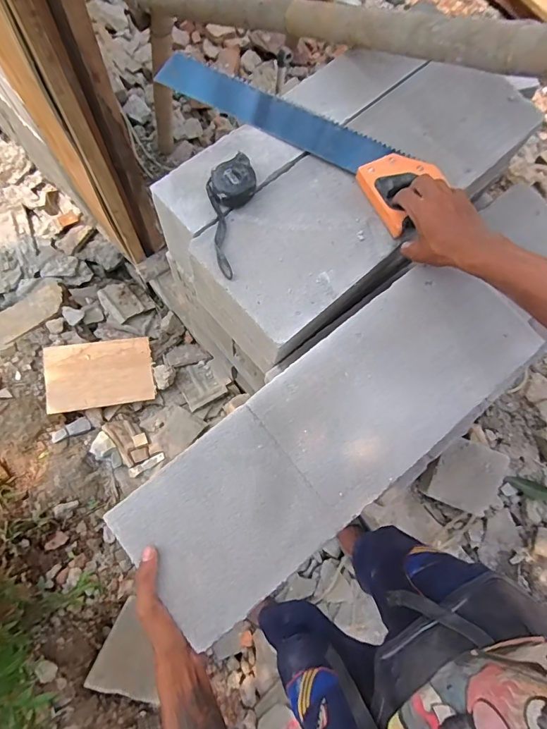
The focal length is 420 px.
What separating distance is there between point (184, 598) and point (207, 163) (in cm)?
56.9

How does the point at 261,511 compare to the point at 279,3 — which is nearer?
the point at 261,511

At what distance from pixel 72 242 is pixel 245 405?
1.384 m

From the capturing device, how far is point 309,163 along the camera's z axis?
62.8cm

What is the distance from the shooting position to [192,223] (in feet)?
1.958

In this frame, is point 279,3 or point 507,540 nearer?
point 279,3

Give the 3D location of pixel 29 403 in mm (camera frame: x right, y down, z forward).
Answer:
(-820, 132, 1416)

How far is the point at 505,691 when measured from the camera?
0.300 meters

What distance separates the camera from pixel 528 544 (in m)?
1.294

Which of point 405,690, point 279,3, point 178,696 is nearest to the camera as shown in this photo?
point 178,696

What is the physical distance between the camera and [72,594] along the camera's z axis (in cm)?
115.4

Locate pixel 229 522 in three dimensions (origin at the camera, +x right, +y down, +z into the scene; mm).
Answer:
(-54, 192, 511)

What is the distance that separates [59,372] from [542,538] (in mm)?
1643

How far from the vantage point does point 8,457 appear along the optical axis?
1.315 metres

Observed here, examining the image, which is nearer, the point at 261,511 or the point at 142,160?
the point at 261,511

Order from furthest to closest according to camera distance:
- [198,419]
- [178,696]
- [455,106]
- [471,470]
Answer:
[198,419]
[471,470]
[455,106]
[178,696]

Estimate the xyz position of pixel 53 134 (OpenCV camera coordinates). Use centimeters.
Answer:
(-51.0, -53.3, 97.4)

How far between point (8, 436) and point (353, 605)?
1.223m

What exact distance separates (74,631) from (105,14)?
7.340ft

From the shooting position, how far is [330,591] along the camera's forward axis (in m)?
1.332

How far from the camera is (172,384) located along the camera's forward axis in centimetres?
151.3

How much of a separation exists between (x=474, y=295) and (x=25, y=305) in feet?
4.968

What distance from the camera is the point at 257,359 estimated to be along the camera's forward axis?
69.7 centimetres
